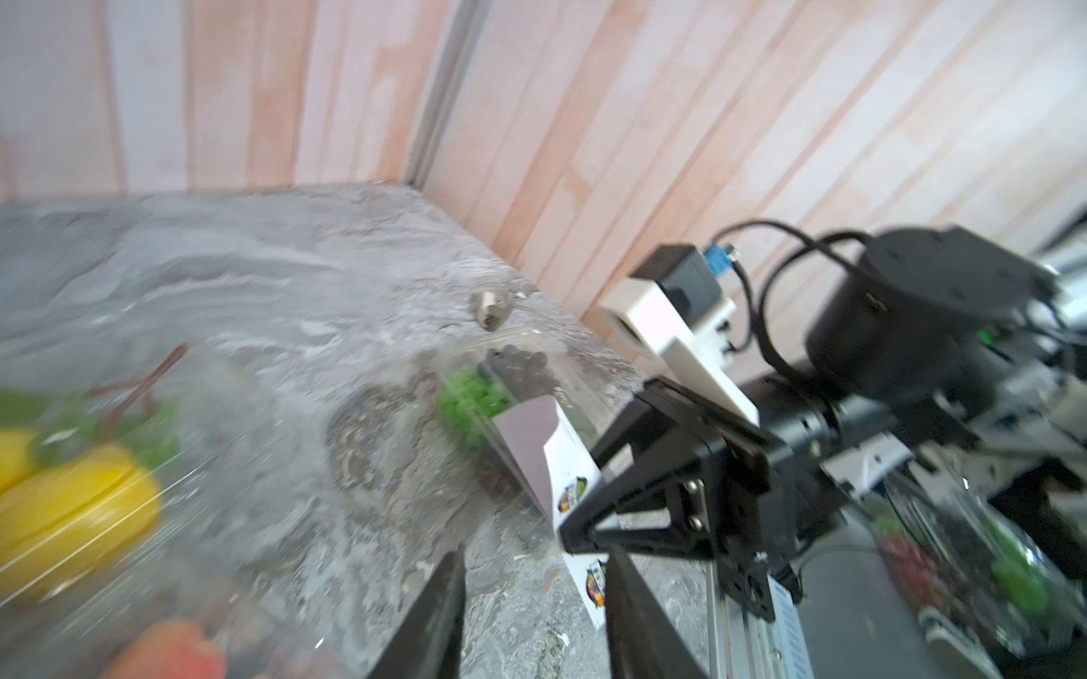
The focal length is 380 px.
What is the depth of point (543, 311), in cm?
65.5
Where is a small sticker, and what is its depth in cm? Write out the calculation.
Pixel: (571, 496)
Endpoints: (561, 512), (583, 477)
Span in the image = √((583 − 561)² + (512 − 477)²) = 41 px
True span ≈ 2.0 cm
Distance from the camera = focal length × true span / span in the image = 380 × 2.0 / 41 = 18.5 cm
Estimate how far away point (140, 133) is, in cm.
37.9
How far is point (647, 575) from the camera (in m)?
0.378
